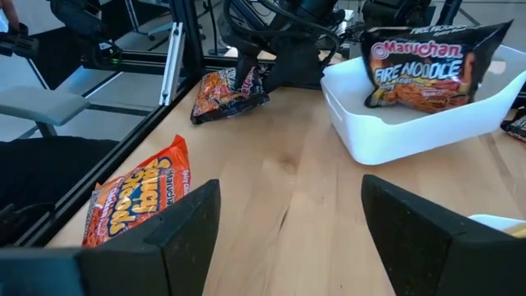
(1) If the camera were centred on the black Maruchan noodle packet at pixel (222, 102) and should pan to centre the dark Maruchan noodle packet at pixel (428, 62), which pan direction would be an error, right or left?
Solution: left
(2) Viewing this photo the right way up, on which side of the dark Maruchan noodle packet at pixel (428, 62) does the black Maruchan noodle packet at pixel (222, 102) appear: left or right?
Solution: left
